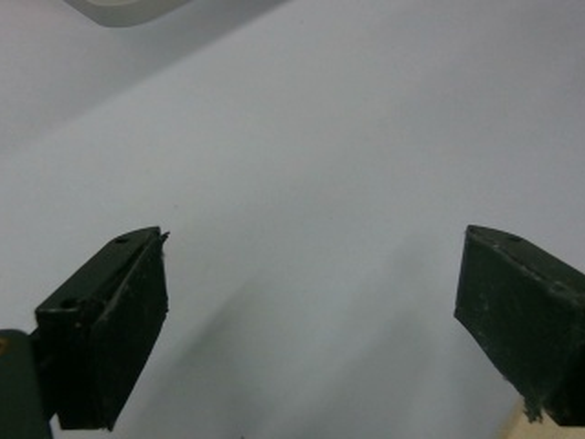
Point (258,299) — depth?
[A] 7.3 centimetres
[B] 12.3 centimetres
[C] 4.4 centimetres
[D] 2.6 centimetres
B
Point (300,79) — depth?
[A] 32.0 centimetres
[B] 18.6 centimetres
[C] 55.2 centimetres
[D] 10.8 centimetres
B
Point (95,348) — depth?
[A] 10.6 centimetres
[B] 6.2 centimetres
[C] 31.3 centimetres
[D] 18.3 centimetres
B
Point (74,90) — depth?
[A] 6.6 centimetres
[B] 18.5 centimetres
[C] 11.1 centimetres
B
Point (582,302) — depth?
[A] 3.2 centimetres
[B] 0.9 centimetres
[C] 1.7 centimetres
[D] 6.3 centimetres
D
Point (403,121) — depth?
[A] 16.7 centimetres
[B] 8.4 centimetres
A
